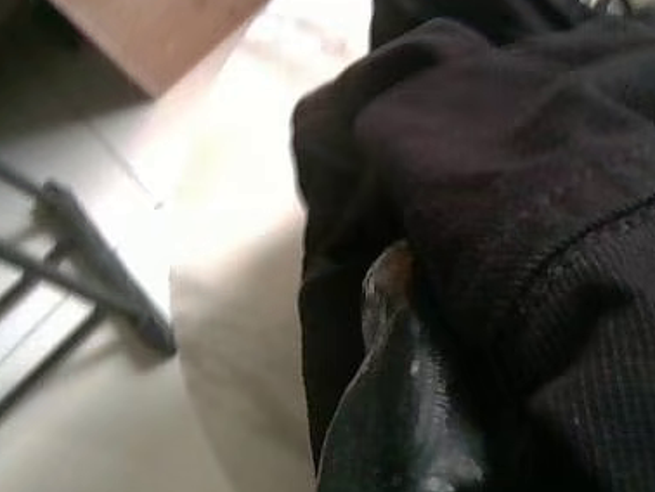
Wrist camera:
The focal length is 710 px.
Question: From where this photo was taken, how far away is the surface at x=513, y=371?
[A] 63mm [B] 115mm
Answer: A

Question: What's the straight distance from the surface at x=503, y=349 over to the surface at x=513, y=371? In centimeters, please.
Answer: 0.2cm

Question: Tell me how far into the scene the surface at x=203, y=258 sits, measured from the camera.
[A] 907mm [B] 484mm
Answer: B

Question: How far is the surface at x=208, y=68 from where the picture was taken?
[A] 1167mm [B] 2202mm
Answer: A

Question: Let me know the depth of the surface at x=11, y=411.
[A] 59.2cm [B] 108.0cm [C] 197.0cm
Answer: B

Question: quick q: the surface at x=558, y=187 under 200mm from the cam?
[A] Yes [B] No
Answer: A

